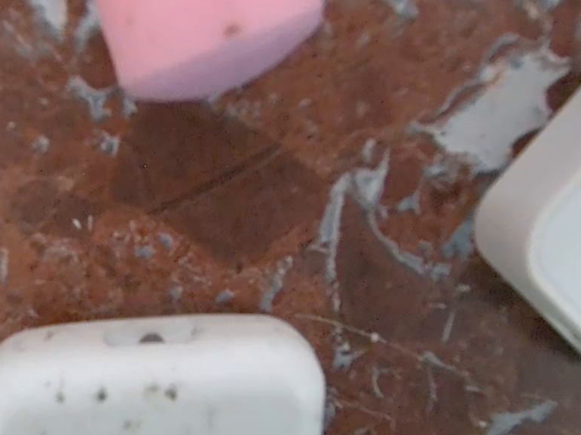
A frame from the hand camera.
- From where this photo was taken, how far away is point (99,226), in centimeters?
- 7.7 cm
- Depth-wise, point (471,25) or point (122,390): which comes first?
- point (122,390)
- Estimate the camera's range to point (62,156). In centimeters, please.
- 7.3 cm
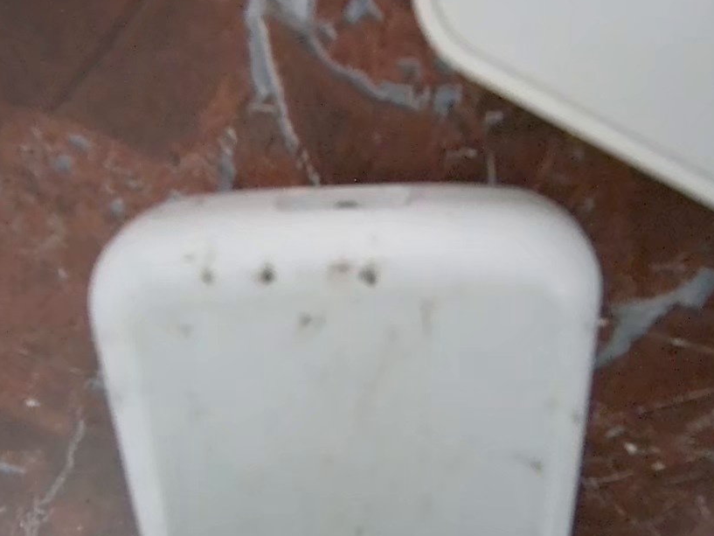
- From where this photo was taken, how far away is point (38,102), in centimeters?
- 7.8 cm
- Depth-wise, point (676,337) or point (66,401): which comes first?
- point (676,337)
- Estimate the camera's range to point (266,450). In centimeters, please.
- 6.4 cm
